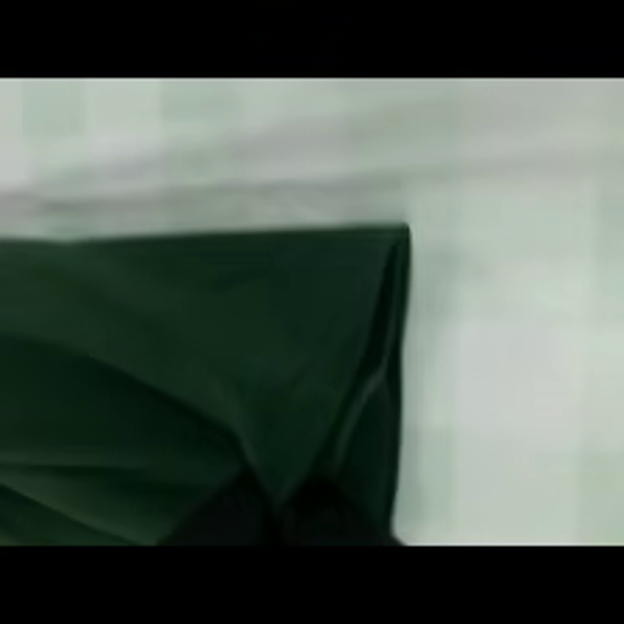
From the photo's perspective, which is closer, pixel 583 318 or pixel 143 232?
pixel 583 318

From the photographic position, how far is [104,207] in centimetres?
29.1

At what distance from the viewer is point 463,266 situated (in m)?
0.219

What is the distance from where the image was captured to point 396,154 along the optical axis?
0.221m

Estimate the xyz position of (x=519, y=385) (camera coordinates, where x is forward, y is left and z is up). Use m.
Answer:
(0.220, -0.086, -0.014)

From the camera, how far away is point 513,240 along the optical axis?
20.9cm

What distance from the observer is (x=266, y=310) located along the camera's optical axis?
0.230 m

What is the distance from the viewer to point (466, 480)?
0.238 metres

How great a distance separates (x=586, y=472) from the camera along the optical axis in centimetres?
21.6

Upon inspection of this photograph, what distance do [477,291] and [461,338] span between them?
0.71 inches

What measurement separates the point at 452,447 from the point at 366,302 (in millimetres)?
65

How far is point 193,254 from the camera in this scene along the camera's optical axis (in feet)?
0.795

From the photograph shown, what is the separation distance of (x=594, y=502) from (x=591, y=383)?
0.139 feet

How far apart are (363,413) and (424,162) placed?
0.090 metres

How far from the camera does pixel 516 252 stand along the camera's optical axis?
0.210 m

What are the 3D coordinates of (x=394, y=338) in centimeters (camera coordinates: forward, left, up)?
(22.7, -4.4, 0.3)

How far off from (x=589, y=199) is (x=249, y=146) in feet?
0.400

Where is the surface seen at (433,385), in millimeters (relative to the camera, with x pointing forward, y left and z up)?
(235, -60, -14)

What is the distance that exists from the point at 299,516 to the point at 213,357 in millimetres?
93
